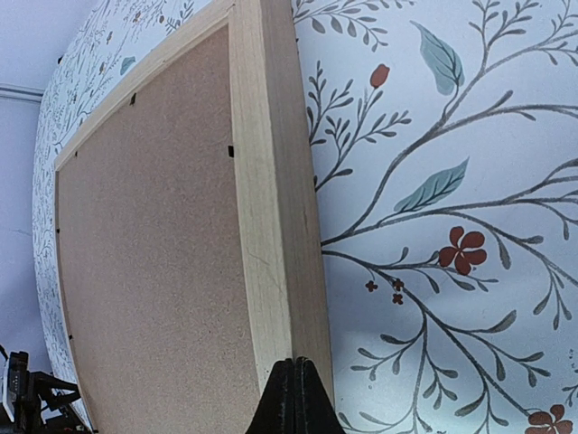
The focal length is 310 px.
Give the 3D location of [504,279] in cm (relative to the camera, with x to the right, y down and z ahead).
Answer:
(6.7, 2.0, 7.9)

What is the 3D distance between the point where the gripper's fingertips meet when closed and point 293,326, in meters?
0.02

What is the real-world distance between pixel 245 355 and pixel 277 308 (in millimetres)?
37

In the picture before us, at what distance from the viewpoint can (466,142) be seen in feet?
0.28

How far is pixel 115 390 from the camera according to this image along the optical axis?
0.692 ft

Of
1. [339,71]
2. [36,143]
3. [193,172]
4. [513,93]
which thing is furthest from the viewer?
[36,143]

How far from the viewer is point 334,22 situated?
11.3 cm

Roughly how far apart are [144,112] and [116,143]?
43 millimetres

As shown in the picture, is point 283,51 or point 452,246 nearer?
point 452,246

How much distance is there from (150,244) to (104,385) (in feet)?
0.62

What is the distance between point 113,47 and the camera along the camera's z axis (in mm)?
256

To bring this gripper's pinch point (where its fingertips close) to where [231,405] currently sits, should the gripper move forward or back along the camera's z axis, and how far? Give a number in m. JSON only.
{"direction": "forward", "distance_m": 0.033}

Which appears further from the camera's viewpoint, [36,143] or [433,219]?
[36,143]

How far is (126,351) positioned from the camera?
18.8 centimetres

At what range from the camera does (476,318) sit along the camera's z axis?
84 mm

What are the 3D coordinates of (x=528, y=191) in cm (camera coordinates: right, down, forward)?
(7.3, -0.8, 7.5)

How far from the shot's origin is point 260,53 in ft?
0.35

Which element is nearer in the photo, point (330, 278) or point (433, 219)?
point (433, 219)

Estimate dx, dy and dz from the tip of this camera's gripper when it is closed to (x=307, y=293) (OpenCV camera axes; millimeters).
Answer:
(5, -25, 13)

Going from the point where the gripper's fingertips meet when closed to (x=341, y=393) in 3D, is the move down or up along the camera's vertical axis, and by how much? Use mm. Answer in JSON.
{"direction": "down", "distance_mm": 21}

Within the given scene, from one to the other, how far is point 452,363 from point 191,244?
12.1 cm

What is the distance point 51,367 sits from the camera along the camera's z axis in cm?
54.6

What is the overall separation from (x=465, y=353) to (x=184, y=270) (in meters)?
0.13

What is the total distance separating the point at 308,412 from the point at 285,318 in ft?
0.12

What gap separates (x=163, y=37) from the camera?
0.632 ft

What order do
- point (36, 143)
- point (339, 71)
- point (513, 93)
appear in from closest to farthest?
point (513, 93)
point (339, 71)
point (36, 143)

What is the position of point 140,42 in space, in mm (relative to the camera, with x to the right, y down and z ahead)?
(-130, -149, 216)
